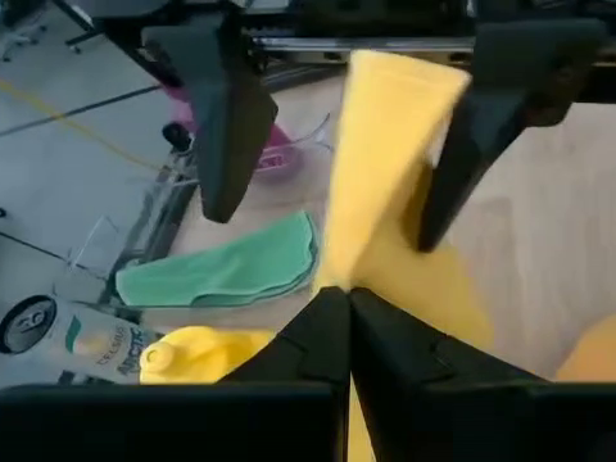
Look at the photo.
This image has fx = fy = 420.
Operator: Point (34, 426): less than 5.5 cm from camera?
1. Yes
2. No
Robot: 1. Yes
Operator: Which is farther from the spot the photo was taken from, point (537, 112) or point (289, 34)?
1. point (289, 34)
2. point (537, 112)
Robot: 1. point (289, 34)
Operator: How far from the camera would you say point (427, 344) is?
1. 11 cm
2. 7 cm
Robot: 2. 7 cm
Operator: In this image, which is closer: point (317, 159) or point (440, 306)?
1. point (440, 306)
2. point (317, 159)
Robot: 1. point (440, 306)
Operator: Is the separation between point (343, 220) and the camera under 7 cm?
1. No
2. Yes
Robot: 1. No
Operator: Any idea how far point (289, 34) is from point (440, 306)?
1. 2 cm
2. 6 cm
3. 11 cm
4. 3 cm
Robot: 3. 11 cm
